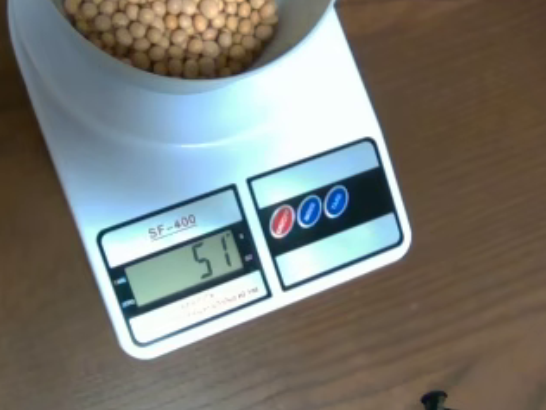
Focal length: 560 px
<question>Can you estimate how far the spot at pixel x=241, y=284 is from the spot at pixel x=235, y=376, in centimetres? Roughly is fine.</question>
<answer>5 cm</answer>
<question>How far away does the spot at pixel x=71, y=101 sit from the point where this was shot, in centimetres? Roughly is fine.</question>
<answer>23 cm</answer>
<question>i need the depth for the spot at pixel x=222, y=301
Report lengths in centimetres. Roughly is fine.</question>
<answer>26 cm</answer>
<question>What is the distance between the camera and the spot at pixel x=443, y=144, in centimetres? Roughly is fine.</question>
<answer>32 cm</answer>
